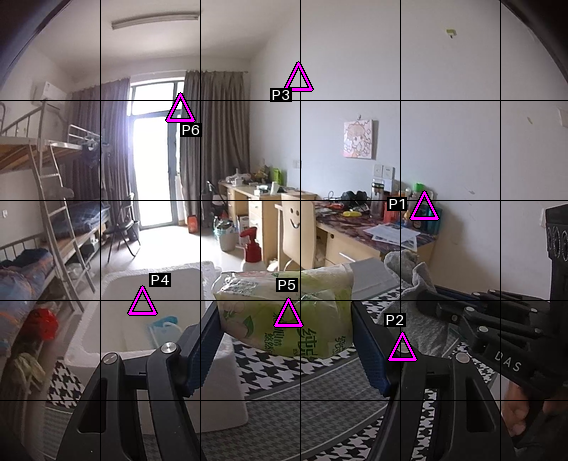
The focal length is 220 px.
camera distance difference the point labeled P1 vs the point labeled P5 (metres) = 0.895
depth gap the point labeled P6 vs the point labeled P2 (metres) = 2.652
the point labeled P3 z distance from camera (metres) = 1.786
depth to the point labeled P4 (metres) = 0.244
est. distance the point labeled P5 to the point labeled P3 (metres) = 2.499
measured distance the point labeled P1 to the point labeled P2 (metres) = 1.185
